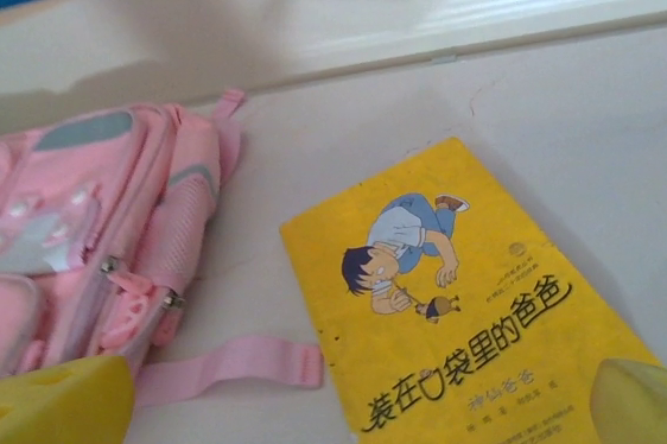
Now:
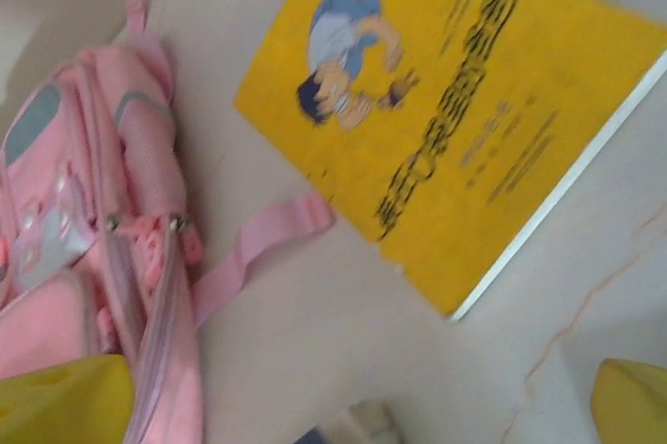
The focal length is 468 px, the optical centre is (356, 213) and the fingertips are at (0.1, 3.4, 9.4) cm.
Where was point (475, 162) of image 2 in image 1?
[483, 410]
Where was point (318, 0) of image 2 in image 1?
[402, 192]
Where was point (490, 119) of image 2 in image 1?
[511, 380]
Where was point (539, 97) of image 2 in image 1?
[561, 386]
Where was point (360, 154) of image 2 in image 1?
[379, 341]
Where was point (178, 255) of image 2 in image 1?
[152, 331]
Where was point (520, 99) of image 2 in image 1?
[544, 377]
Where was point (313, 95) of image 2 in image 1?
[359, 264]
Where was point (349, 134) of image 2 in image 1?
[376, 318]
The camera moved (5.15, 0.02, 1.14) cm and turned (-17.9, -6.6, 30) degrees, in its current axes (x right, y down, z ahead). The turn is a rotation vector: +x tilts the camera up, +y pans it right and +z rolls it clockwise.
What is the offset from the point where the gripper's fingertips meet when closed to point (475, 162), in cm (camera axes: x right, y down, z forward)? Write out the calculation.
Match in image 1: (483, 410)
Lens distortion: small
With the camera's turn undone = (483, 410) rotated by (17.9, 6.6, -30) degrees = (577, 164)
Shift in x = 577 - 475 = 102 px
Pixels from centre = 577 - 356 = 221 px
Depth = (focal length · move right - pixels from centre · move ahead) / shift = (468 · 5.15 - 221 · 1.14) / 102 = (2410.2 - 251.94) / 102 = 2158.26 / 102 = 21.2 cm
Right of the camera = (x - centre x) · depth / focal length = (475 - 356) · 21.2 / 468 = 5.4 cm
Down from the camera = (y - centre y) · depth / focal length = (162 - 213) · 21.2 / 468 = -2.3 cm
Offset = (right, down, depth) - fingertips = (5.4, -2.3, 21.2) - (0.1, 3.4, 9.4) = (5.3, -5.7, 11.8) cm
If I closed now, would that point be between the fingertips? no
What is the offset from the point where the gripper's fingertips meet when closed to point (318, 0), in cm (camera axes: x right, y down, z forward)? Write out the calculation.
Match in image 1: (402, 192)
Lens distortion: small
With the camera's turn undone = (402, 192) rotated by (17.9, 6.6, -30) degrees = (402, 6)
Shift in x = 402 - 318 = 84 px
Pixels from centre = 402 - 356 = 46 px
Depth = (focal length · move right - pixels from centre · move ahead) / shift = (468 · 5.15 - 46 · 1.14) / 84 = (2410.2 - 52.44) / 84 = 2357.76 / 84 = 28.1 cm
Right of the camera = (x - centre x) · depth / focal length = (318 - 356) · 28.1 / 468 = -2.3 cm
Down from the camera = (y - centre y) · depth / focal length = (0 - 213) · 28.1 / 468 = -12.8 cm
Offset = (right, down, depth) - fingertips = (-2.3, -12.8, 28.1) - (0.1, 3.4, 9.4) = (-2.4, -16.2, 18.7) cm
If I closed now, would that point be between the fingertips? no
